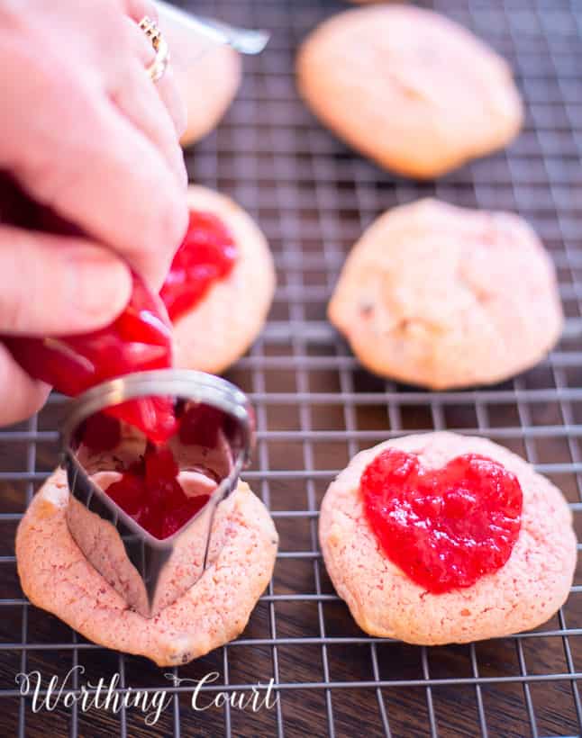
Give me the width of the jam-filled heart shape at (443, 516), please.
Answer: 4.3 cm
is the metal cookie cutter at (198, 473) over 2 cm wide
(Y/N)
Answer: Y
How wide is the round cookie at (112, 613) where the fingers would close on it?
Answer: 6.4 cm
